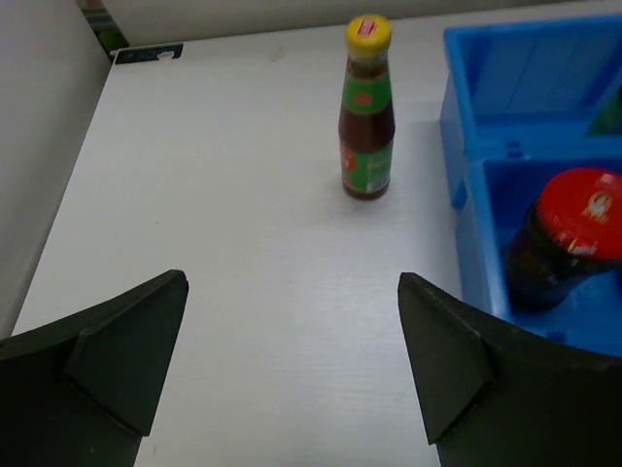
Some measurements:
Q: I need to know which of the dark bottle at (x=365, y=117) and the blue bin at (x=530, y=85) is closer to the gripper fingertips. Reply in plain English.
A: The dark bottle is nearer.
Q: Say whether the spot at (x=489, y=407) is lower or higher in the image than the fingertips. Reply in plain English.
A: The spot at (x=489, y=407) is lower in the image.
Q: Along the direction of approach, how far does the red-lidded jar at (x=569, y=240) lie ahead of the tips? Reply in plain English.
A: Roughly 6.5 cm.
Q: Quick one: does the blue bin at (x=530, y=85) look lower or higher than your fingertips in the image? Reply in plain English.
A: The blue bin at (x=530, y=85) is higher in the image.
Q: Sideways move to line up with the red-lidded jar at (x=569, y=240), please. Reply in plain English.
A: Should be 16.8 cm right.
